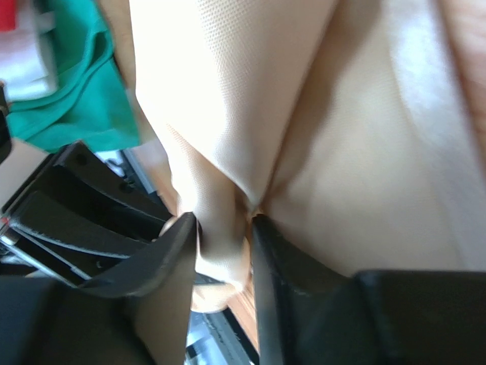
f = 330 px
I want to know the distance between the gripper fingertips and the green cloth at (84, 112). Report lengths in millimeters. 247 mm
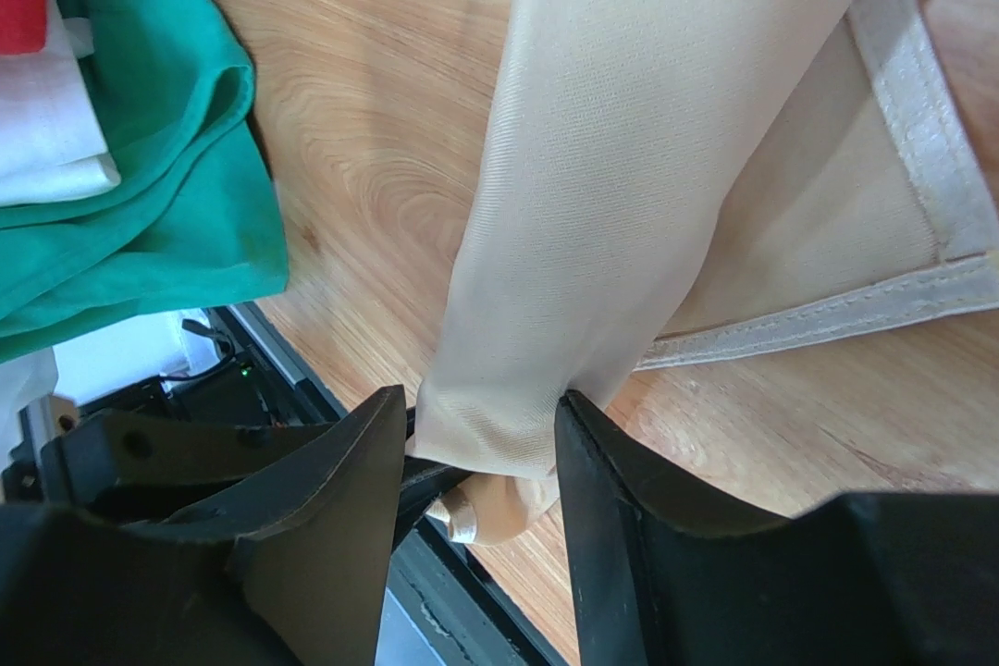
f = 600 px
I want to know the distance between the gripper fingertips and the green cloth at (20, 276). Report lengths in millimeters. 240 mm
